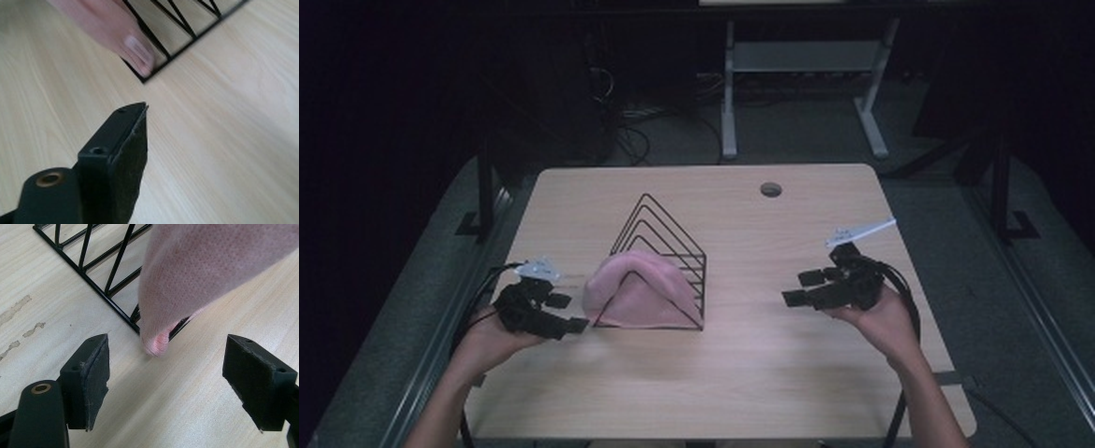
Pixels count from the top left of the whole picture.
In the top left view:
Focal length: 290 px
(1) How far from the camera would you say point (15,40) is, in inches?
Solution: approximately 16.3 inches
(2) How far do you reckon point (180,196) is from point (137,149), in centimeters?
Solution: approximately 12.8 centimeters
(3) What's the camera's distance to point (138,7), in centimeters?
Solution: approximately 32.6 centimeters
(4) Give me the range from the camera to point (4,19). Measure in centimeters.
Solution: approximately 45.4 centimeters
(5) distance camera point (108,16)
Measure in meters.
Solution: approximately 0.222 meters
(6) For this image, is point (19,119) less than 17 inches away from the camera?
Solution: yes
